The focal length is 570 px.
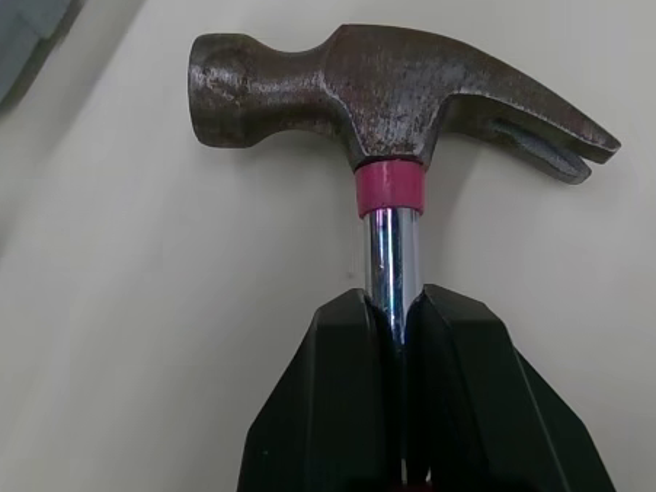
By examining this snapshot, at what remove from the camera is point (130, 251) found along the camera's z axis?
0.387 feet

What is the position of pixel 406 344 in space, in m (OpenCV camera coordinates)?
(0.013, 0.016, 0.093)

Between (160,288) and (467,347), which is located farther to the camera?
(160,288)

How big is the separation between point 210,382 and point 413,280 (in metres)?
0.04

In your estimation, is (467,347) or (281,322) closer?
(467,347)

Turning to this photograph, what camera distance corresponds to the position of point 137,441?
0.11 m

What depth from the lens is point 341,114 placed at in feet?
0.33

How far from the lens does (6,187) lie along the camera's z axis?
123 millimetres

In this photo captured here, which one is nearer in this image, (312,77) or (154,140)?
(312,77)

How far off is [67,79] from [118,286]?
48 millimetres

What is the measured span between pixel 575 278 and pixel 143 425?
0.09 metres

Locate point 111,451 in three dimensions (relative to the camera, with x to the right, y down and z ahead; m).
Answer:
(-0.042, 0.040, 0.112)

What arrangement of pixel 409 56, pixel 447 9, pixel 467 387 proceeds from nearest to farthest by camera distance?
pixel 467 387 < pixel 409 56 < pixel 447 9

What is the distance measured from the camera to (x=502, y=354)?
0.233ft

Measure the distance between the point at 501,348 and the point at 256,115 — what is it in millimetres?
59

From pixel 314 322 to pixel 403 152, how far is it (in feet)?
0.11

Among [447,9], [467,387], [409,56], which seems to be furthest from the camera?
[447,9]

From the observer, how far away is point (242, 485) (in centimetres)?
6.4

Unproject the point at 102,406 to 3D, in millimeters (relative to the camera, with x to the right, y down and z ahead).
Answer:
(-44, 32, 113)

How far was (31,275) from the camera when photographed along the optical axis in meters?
0.12

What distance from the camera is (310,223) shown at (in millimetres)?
115

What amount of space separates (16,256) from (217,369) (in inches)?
1.94

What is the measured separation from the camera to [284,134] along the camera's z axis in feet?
0.39
